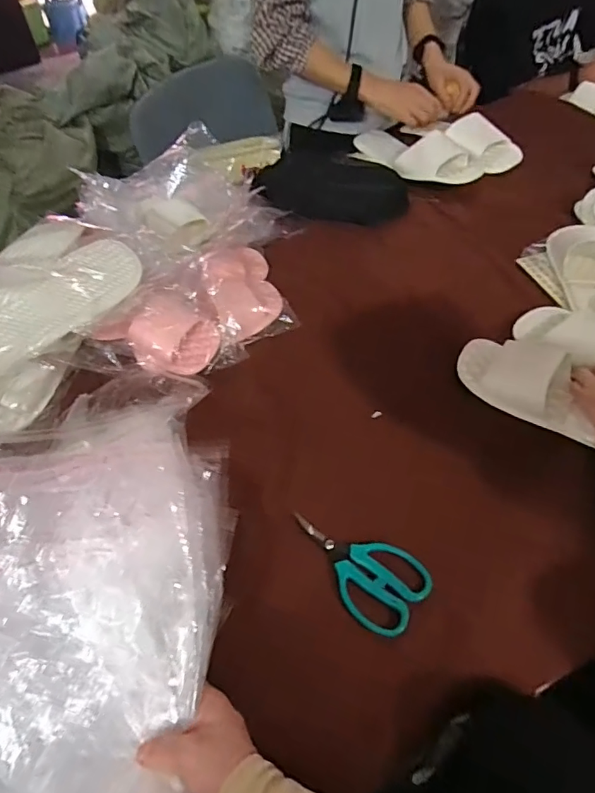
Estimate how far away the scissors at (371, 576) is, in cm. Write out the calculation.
Edges: (294, 513), (424, 601)
Physical size parallel to the image plane ~ 16.3 cm
Size in pixels = sqrt((424 - 294)**2 + (601 - 513)**2) = 157 px
Focal length ~ 480 px
Distance = focal length * physical size / size in pixels = 480 * 16.3 / 157 = 49.8 cm
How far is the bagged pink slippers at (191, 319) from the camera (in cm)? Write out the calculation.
Edges: (92, 349), (263, 255)
Physical size parallel to the image plane ~ 28.7 cm
Size in pixels = sqrt((263 - 92)**2 + (349 - 255)**2) = 195 px
Distance = focal length * physical size / size in pixels = 480 * 28.7 / 195 = 70.6 cm
